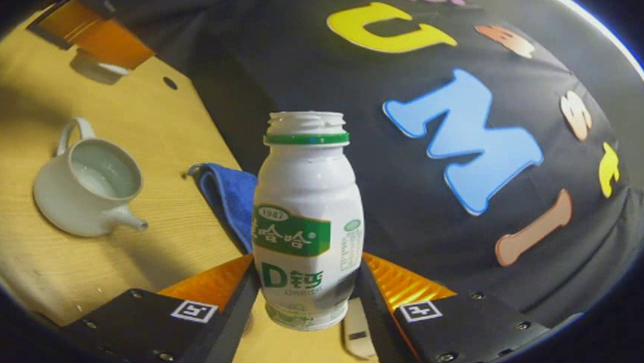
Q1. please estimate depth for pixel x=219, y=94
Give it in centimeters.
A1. about 54.3cm

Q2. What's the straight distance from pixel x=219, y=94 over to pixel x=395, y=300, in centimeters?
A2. about 65.1cm

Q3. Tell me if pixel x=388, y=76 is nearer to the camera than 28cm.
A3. no

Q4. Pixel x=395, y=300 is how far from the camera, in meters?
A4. about 0.088m

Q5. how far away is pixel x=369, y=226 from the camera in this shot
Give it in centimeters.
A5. about 47.8cm

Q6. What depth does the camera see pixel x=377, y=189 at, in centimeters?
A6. about 47.6cm

